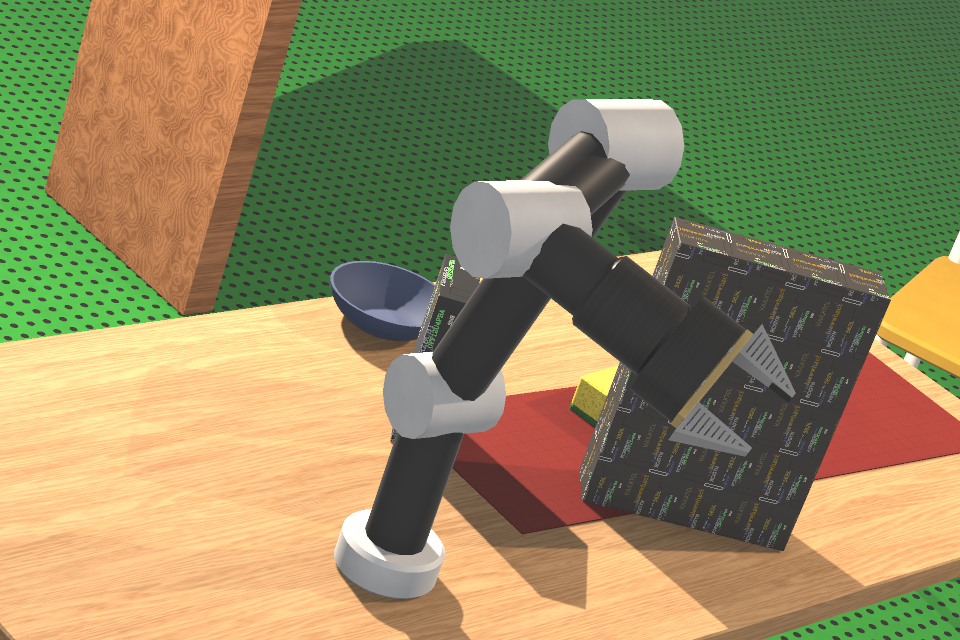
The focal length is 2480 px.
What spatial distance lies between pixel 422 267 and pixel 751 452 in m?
2.488

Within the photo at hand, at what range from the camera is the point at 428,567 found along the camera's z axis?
6.917 feet

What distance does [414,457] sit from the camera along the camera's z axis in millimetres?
2066

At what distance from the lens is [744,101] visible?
242.00 inches

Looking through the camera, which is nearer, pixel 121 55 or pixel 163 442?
pixel 163 442

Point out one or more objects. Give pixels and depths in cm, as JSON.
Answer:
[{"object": "bowl", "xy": [382, 298], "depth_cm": 257.7}]

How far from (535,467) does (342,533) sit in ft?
1.024

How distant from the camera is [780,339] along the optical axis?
227.3 cm

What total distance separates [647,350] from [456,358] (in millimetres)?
291

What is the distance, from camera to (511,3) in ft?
20.546

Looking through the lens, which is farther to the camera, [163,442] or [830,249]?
[830,249]

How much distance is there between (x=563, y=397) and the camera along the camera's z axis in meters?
2.522

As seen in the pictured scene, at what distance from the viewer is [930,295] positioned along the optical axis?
4.194 meters

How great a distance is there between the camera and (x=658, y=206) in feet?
17.701

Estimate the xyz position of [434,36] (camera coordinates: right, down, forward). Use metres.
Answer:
(-0.108, -0.674, 5.893)

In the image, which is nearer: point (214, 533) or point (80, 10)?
point (214, 533)

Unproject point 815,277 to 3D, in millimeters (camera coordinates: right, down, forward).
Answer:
(304, -39, 2249)

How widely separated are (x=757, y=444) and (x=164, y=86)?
218.0 centimetres
